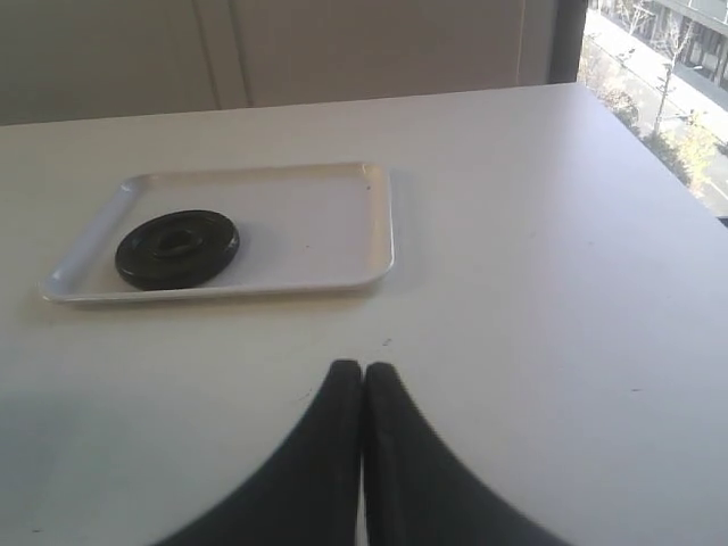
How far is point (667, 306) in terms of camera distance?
354 mm

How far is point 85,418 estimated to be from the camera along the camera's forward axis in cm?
32.2

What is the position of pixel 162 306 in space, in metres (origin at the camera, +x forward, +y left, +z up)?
(0.399, 0.142, -0.041)

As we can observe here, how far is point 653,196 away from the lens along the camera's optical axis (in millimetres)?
459

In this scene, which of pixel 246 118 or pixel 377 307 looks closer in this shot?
pixel 377 307

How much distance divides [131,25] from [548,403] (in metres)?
0.736

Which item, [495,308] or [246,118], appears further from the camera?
[246,118]

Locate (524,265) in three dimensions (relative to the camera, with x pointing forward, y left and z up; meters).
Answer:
(0.401, -0.115, -0.012)

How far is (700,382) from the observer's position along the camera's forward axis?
304 mm

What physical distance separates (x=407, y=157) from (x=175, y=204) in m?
0.227

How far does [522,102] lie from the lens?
0.642 metres

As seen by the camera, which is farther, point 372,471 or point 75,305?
point 75,305

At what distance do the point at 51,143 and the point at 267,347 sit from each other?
1.592 feet

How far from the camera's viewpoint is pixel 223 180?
0.554 metres

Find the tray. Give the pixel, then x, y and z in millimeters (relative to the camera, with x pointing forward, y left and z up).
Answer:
[307, 222], at (474, 47, 23)

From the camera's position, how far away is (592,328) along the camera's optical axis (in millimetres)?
345

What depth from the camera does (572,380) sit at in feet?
1.025

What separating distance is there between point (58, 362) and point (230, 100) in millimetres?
556
